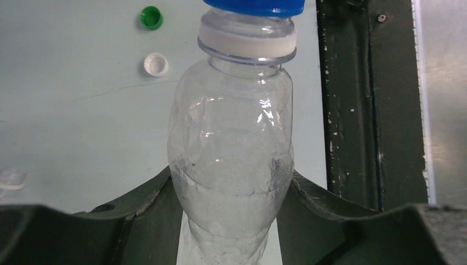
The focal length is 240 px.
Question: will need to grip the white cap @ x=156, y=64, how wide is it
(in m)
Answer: I'd estimate 0.035 meters.

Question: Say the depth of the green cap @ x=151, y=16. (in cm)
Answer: Around 33.6 centimeters.

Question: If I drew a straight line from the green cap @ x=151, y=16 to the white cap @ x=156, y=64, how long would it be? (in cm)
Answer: roughly 7.0 centimeters

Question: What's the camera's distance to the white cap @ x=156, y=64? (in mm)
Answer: That's 331 millimeters.

